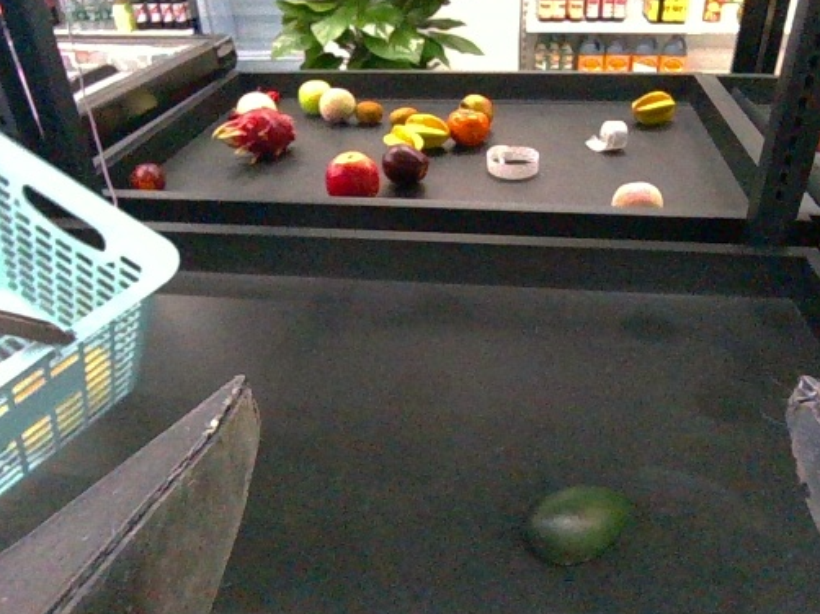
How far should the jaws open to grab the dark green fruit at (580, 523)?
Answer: 0.067 m.
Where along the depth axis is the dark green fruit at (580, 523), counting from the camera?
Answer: 0.529 m.
